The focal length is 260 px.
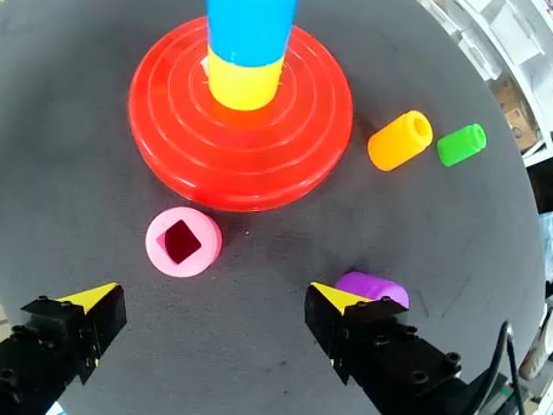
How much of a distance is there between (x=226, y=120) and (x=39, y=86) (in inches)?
8.22

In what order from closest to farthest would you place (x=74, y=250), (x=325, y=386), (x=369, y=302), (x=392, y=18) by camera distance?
(x=369, y=302) → (x=74, y=250) → (x=325, y=386) → (x=392, y=18)

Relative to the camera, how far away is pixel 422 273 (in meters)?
0.20

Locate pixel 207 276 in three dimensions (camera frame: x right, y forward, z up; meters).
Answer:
(-0.045, 0.166, -0.047)

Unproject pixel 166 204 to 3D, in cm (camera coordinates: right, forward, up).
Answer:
(-7.5, 16.5, 0.2)

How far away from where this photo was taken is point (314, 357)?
17.2 centimetres

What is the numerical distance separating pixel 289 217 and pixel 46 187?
0.20m

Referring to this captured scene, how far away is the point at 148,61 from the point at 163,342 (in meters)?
0.21

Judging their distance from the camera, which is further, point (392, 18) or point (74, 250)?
point (392, 18)

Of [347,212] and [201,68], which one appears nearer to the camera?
[201,68]

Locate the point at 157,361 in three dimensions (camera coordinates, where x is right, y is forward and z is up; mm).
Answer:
(-82, 151, -117)

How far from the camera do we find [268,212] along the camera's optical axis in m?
0.18

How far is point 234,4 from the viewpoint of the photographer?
7.8 cm

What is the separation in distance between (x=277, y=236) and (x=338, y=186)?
6.0 centimetres

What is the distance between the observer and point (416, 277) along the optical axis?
19.4 centimetres

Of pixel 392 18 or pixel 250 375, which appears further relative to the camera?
pixel 392 18

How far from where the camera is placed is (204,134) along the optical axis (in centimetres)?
15.2

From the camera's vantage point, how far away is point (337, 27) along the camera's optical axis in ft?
0.70

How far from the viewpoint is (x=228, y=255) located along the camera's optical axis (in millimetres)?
169

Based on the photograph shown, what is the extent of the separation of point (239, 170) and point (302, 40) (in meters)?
0.12

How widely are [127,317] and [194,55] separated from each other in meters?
0.20

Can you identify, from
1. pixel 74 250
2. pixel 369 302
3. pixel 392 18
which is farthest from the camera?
pixel 392 18

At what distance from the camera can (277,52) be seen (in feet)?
0.37
